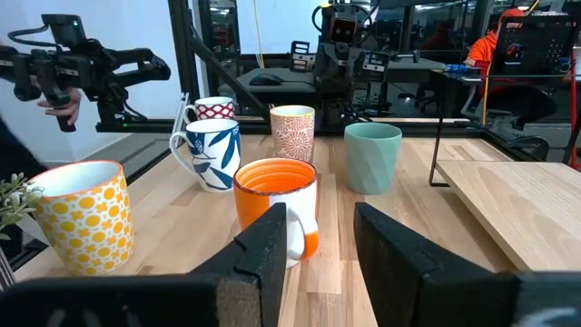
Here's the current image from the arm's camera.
lateral move to align with the orange-patterned mug at <82, 213>: 21.4 cm left
